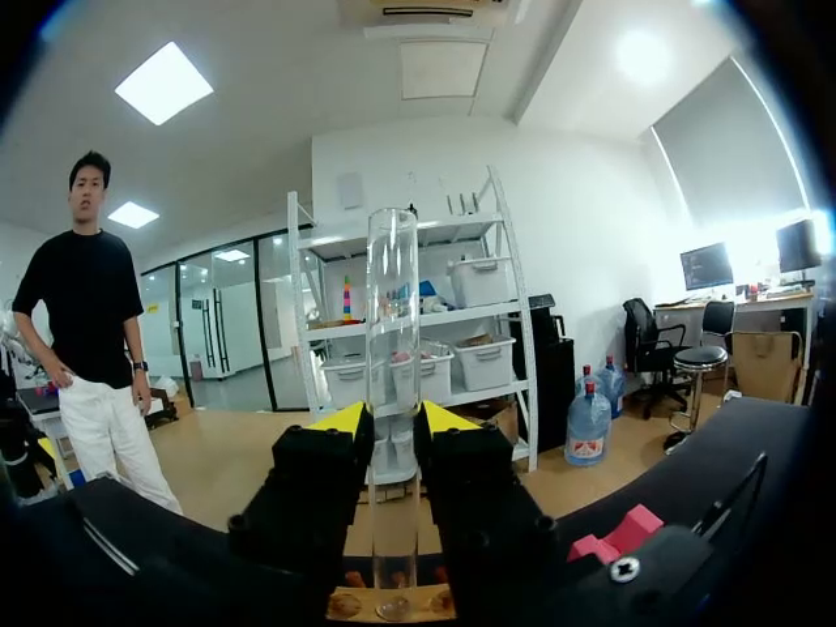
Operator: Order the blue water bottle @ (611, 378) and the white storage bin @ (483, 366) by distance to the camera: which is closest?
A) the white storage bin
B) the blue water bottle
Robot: A)
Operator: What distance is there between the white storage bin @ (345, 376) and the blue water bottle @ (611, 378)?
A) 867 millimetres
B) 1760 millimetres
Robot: B)
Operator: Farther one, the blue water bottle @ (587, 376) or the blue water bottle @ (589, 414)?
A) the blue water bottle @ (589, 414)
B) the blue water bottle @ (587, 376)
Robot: B)
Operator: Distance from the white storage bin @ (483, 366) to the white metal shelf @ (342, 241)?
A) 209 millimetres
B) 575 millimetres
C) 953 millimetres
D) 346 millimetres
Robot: C)
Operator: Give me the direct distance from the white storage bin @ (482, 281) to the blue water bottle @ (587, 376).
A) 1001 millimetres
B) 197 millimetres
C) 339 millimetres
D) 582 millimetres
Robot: A)
